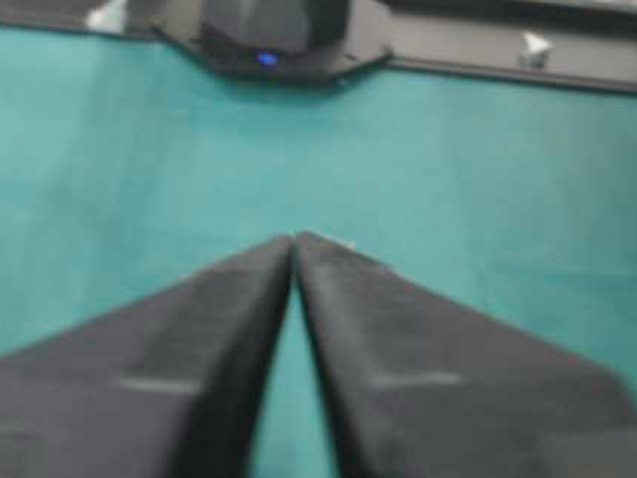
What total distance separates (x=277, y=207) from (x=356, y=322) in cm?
50.6

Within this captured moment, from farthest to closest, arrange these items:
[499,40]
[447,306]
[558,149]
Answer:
1. [499,40]
2. [558,149]
3. [447,306]

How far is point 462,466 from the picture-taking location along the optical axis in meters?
0.079

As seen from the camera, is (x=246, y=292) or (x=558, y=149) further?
(x=558, y=149)

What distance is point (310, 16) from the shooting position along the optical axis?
2.357ft

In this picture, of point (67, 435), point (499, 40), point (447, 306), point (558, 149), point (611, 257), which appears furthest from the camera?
point (499, 40)

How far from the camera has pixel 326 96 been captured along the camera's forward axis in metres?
0.719

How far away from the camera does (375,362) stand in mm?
94

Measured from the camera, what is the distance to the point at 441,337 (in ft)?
0.331

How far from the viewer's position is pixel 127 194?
1.972ft

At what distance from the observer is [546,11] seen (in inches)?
33.34

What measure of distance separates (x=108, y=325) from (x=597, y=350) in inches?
18.86

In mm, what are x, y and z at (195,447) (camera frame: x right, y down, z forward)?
(-12, 20, 91)

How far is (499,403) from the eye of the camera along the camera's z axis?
0.275ft

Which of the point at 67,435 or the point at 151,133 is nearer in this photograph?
the point at 67,435

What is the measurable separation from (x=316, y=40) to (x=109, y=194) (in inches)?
8.74

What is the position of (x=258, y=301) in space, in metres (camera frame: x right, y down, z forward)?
(-0.008, 0.008, 0.126)

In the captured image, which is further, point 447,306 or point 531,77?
point 531,77

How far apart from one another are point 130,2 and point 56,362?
741 millimetres

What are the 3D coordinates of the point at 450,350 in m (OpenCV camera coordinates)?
(0.013, 0.011, 0.097)

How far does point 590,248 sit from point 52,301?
334 millimetres

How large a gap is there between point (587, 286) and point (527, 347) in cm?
51.1

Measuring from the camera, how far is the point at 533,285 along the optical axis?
22.92 inches
